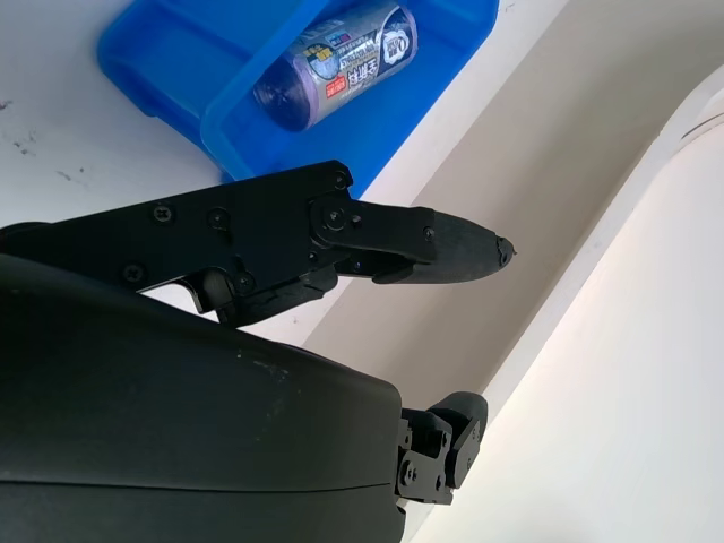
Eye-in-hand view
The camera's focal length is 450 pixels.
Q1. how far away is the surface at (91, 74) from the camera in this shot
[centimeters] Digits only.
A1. 19

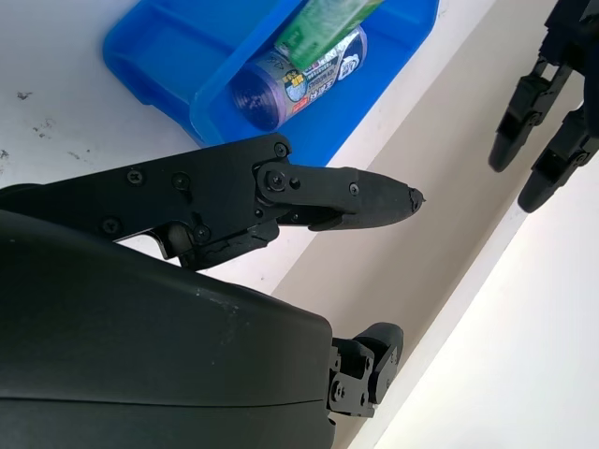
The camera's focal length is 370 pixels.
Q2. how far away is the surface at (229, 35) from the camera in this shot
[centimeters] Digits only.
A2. 17

